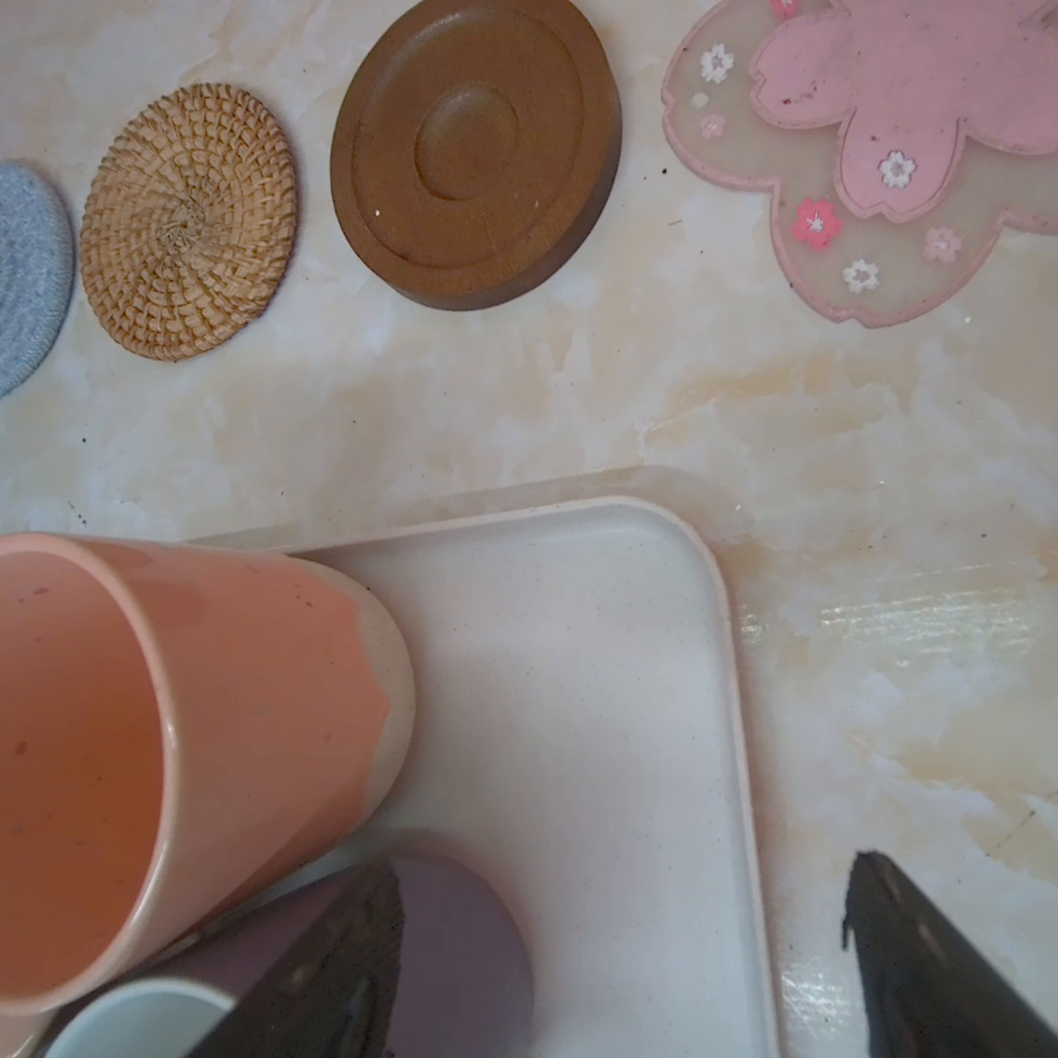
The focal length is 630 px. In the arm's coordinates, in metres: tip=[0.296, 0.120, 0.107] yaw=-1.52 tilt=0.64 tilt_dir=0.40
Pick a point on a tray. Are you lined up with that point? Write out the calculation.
Tray: pixel (593, 677)
Spot straight below the gripper: (698, 775)
Offset right in the picture ≈ -0.033 m
Offset up in the picture ≈ 0.026 m
Picture right, in the arm's axes = (cos(yaw), sin(yaw)) = (cos(-1.52), sin(-1.52)) = (0.051, -0.999)
Picture up, in the arm's axes = (-sin(yaw), cos(yaw)) = (0.999, 0.051)
Move = offset right * picture right + offset up * picture up = -0.033 * (0.051, -0.999) + 0.026 * (0.999, 0.051) = (0.024, 0.034) m
Goal = tip + move = (0.296, 0.120) + (0.024, 0.034) = (0.320, 0.154) m
Distance to move = sqrt(0.024^2 + 0.034^2) = 0.042 m
Lined up (within 0.02 m)? 0.042 >= 0.02, so no
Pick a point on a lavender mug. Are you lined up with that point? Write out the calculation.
Lavender mug: pixel (466, 960)
Spot straight below the gripper: (698, 775)
Offset right in the picture ≈ -0.057 m
Offset up in the picture ≈ -0.041 m
Picture right, in the arm's axes = (cos(yaw), sin(yaw)) = (cos(-1.52), sin(-1.52)) = (0.051, -0.999)
Picture up, in the arm's axes = (-sin(yaw), cos(yaw)) = (0.999, 0.051)
Move = offset right * picture right + offset up * picture up = -0.057 * (0.051, -0.999) + (-0.041) * (0.999, 0.051) = (-0.044, 0.055) m
Goal = tip + move = (0.296, 0.120) + (-0.044, 0.055) = (0.252, 0.175) m
Distance to move = sqrt((-0.044)^2 + 0.055^2) = 0.070 m
Lined up (within 0.02 m)? 0.070 >= 0.02, so no
